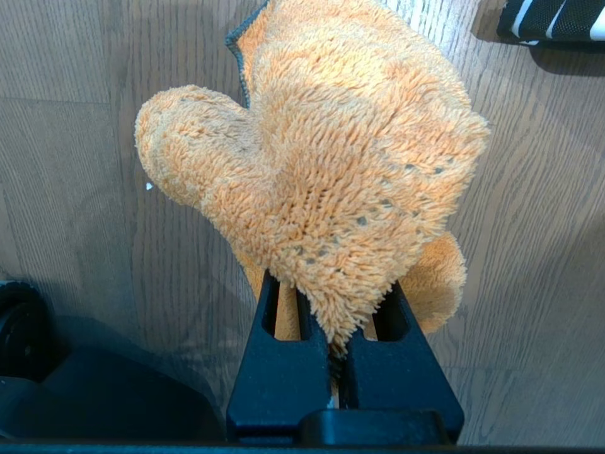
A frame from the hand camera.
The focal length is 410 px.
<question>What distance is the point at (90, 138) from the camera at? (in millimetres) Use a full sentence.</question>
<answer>Measured from the camera, the point at (90, 138) is 404 millimeters away.</answer>
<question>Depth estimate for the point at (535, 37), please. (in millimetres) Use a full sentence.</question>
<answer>The estimated depth of the point at (535, 37) from the camera is 314 millimeters.</answer>
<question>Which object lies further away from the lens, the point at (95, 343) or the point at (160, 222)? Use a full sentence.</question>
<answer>As for the point at (95, 343) and the point at (160, 222), the farther away is the point at (95, 343).</answer>
